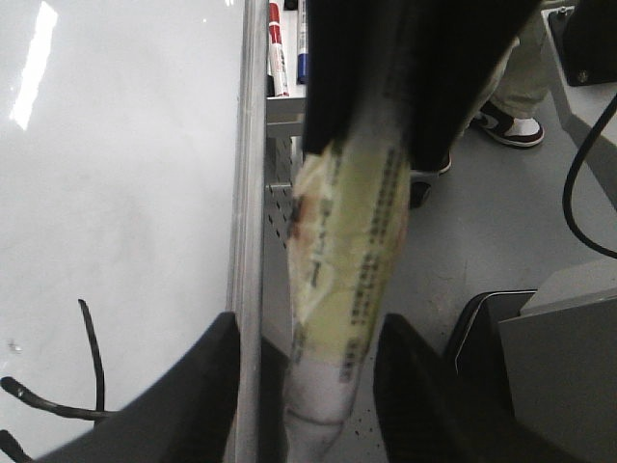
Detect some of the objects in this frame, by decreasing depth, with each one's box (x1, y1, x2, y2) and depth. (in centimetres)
- brown and white sneaker: [471, 101, 545, 149], 122.1 cm
- red and white marker: [269, 0, 289, 96], 50.7 cm

